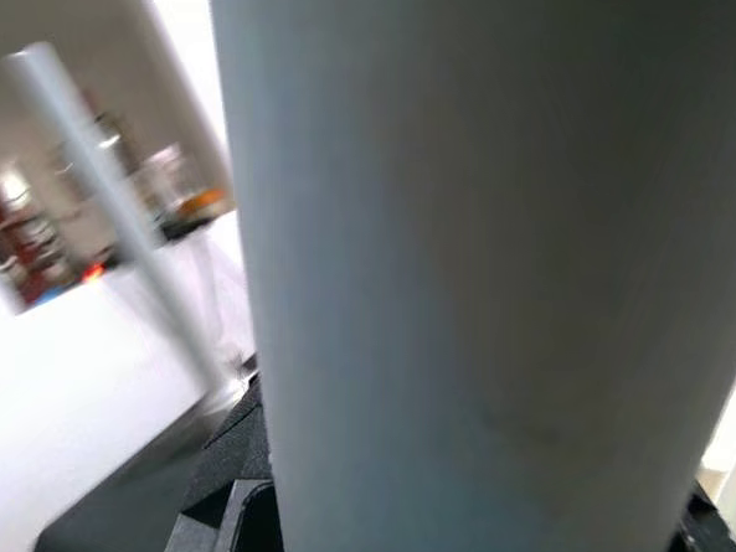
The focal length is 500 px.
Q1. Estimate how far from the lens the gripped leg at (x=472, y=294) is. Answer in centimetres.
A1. 4.5 centimetres

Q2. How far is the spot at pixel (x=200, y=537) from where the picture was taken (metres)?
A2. 0.062 metres

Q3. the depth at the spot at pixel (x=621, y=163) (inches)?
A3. 1.6 inches

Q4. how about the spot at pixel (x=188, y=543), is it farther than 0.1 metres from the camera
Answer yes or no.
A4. No

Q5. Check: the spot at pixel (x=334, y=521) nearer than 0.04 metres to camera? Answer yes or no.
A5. No

